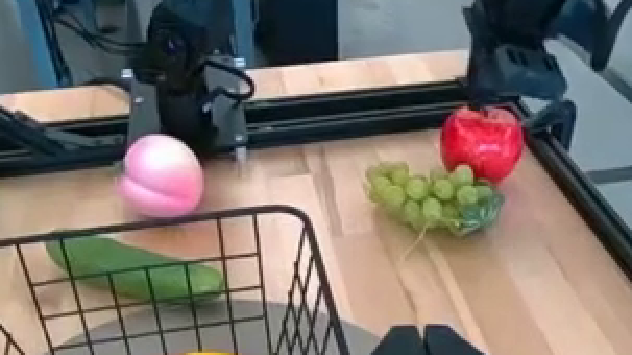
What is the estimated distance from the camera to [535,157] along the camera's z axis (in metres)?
0.724

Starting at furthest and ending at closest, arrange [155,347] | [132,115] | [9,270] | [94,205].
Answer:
[132,115], [94,205], [9,270], [155,347]

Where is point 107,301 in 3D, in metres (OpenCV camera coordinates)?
(-0.175, 0.105, 0.563)

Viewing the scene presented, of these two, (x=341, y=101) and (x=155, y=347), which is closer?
(x=155, y=347)

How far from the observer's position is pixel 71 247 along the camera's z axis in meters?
0.569

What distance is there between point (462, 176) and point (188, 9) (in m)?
0.302

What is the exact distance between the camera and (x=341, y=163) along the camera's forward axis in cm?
72.6

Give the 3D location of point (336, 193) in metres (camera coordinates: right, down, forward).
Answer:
(0.022, 0.017, 0.683)

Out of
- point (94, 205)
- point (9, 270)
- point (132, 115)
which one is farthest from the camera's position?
point (132, 115)

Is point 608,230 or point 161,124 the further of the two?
point 161,124

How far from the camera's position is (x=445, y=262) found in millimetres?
594

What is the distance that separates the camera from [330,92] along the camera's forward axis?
2.693ft

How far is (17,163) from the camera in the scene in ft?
2.360

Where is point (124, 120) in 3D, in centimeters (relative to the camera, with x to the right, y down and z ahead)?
(-21.5, -6.3, 77.6)

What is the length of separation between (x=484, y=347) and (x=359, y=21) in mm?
2911

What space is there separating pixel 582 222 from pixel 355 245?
0.221 metres

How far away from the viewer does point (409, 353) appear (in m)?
0.093

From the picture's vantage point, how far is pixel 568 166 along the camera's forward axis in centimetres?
69.0

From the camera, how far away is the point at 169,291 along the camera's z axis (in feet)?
1.784

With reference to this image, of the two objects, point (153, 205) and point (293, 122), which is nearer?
point (153, 205)

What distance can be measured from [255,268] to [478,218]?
20.2 centimetres

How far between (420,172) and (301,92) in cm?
21.6

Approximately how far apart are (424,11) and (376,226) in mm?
2919
